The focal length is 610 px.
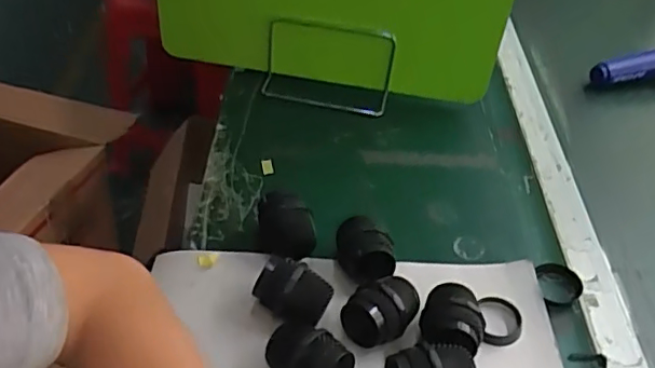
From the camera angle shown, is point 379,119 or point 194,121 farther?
point 194,121

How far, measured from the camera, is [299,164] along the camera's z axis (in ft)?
2.142

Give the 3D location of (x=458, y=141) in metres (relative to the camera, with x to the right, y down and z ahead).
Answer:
(0.143, -0.046, 0.689)

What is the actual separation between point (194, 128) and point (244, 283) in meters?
0.919

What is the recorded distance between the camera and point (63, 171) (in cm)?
92.7

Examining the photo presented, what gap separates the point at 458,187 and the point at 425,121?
114 millimetres

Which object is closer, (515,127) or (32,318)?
(32,318)

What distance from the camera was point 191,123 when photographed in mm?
1368

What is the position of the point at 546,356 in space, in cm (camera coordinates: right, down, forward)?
(17.5, 13.9, 49.4)

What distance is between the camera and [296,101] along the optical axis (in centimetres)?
74.9

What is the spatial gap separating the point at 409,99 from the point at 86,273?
0.494 metres

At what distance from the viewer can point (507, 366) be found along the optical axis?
48.2 cm

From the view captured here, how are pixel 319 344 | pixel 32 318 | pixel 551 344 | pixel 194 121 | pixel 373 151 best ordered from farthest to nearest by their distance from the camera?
pixel 194 121
pixel 373 151
pixel 551 344
pixel 319 344
pixel 32 318

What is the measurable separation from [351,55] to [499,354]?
38.8 centimetres

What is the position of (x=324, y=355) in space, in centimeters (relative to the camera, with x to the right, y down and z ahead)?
(-0.2, 12.2, 42.8)

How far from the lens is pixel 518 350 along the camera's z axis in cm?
49.4

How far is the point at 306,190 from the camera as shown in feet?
2.008

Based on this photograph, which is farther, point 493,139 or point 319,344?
point 493,139

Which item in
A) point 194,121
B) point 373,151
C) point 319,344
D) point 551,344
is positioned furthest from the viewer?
point 194,121

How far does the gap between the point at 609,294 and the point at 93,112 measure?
91.4 centimetres

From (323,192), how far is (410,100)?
196 mm

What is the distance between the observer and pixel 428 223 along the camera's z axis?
23.40 inches

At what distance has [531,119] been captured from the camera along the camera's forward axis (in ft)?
2.482
